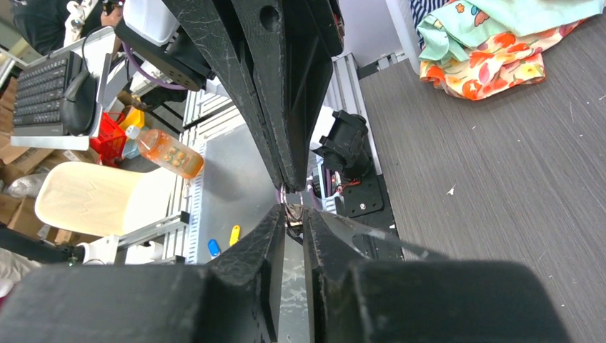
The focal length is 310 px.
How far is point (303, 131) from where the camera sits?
0.16 metres

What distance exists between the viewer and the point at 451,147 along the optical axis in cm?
52.9

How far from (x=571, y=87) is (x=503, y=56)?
10.8cm

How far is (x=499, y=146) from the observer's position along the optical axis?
1.606ft

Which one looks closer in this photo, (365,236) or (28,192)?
(365,236)

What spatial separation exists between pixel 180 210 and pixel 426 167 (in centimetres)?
62.5

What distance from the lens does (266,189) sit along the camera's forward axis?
2.312 feet

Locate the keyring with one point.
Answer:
(407, 247)

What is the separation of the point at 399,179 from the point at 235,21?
47.5 centimetres

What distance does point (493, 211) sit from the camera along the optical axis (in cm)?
45.6

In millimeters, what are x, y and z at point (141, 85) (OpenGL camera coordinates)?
(-642, 366, -1247)

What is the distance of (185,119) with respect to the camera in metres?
1.02

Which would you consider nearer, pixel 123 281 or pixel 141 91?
pixel 123 281

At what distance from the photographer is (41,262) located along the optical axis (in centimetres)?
75.7

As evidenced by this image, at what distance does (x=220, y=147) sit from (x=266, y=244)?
798mm

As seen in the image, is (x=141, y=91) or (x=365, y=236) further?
(x=141, y=91)

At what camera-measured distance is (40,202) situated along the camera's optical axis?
1.39m

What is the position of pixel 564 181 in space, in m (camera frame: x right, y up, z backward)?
(0.371, -0.009, -0.428)
